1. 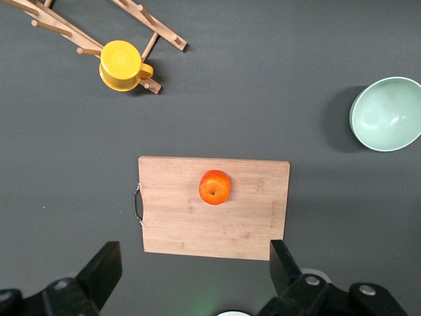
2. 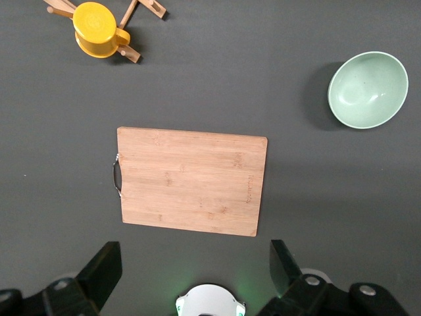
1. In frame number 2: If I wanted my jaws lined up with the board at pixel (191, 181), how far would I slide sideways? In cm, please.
left: 3.9
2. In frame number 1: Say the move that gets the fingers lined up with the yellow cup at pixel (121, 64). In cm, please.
left: 14.6, then up: 20.1
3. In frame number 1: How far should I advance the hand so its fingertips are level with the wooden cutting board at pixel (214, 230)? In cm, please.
41.7
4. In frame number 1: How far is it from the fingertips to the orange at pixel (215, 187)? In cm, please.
34.3
